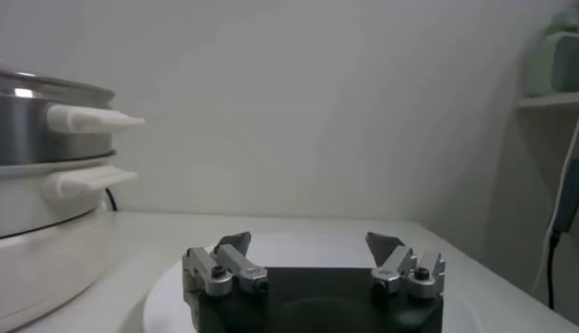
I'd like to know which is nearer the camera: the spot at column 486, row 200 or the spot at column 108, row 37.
The spot at column 108, row 37.
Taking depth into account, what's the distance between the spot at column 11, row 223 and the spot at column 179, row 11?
Roughly 18.8 in.
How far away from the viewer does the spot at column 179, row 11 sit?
Roughly 23.1 in.
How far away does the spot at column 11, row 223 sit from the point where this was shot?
Roughly 10.1 in.
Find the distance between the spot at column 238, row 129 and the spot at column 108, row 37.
Roughly 11.9 in.
